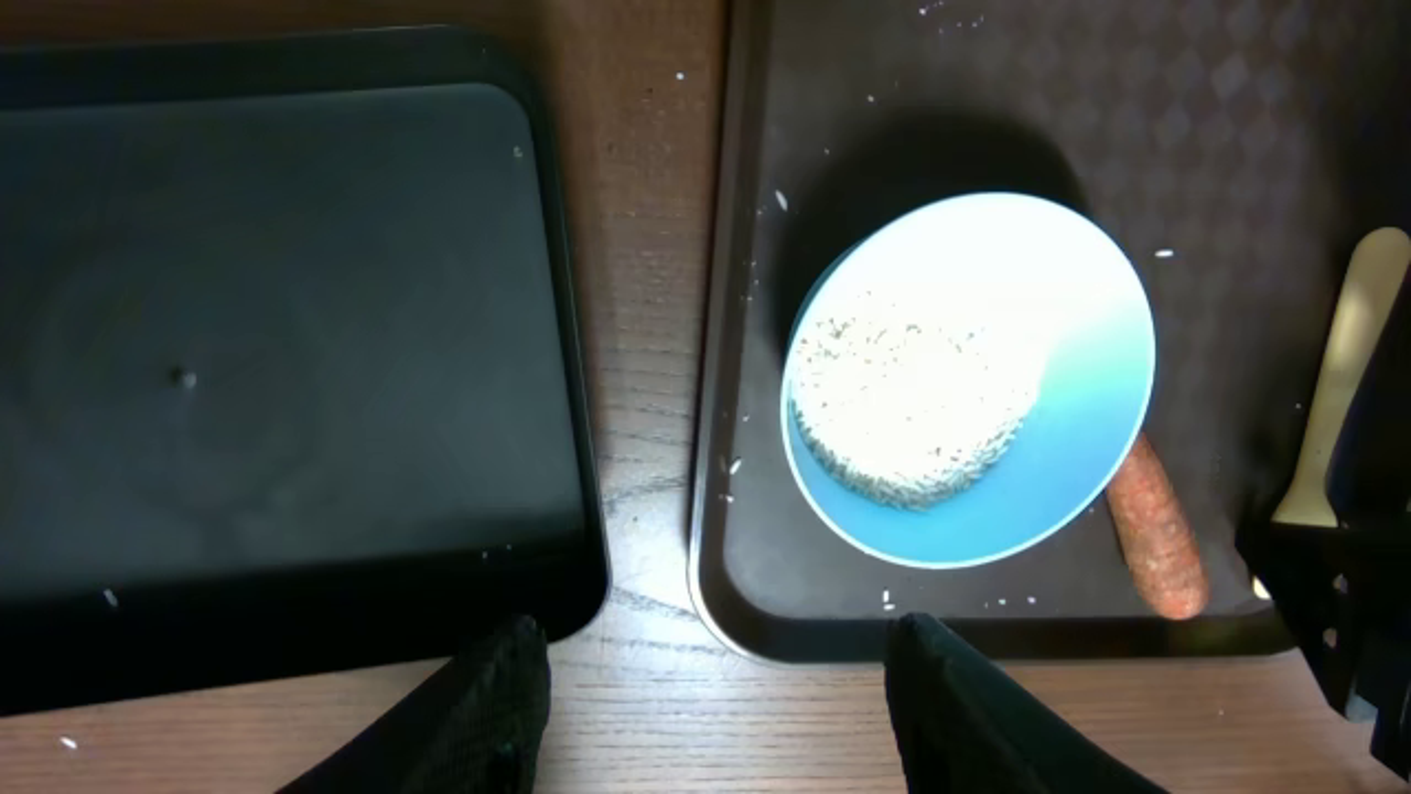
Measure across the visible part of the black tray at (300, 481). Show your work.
Real size ≈ 21.1 cm
Edge pixels: (270, 41), (305, 671)
Size in pixels = √((305 − 270)² + (671 − 41)²) = 631 px
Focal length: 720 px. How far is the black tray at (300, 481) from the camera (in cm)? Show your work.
Distance from the camera = focal length × real size / size in pixels = 720 × 21.1 / 631 = 24.1 cm
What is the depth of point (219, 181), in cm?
21.7
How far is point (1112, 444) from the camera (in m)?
0.234
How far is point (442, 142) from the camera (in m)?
0.221
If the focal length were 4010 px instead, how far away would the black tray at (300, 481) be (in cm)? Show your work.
Distance from the camera = focal length × real size / size in pixels = 4010 × 21.1 / 631 = 134.1 cm
